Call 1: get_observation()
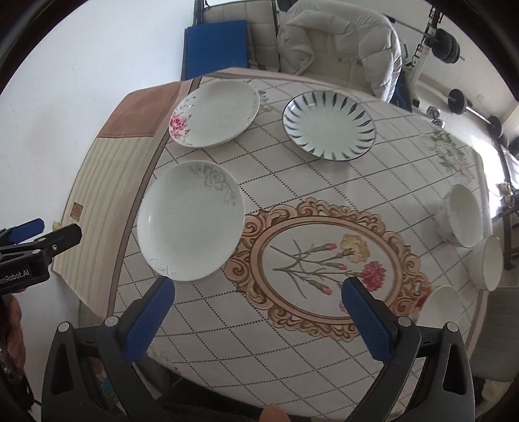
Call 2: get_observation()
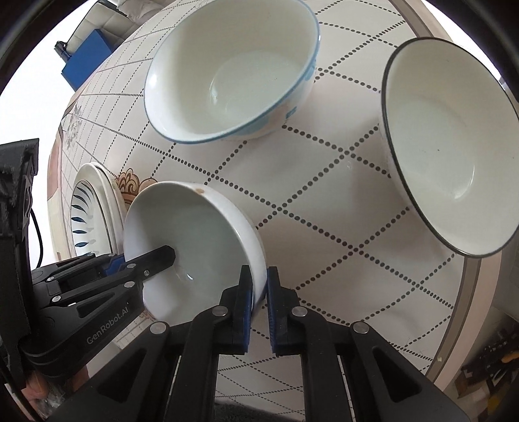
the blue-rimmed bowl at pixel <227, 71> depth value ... 14 cm.
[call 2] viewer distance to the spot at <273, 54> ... 12 cm.
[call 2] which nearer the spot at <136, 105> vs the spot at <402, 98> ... The spot at <402, 98>.
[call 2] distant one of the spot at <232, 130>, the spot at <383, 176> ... The spot at <383, 176>.
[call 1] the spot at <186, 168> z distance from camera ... 36 cm.
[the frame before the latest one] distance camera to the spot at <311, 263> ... 30 cm.
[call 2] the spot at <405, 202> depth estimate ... 11 cm.
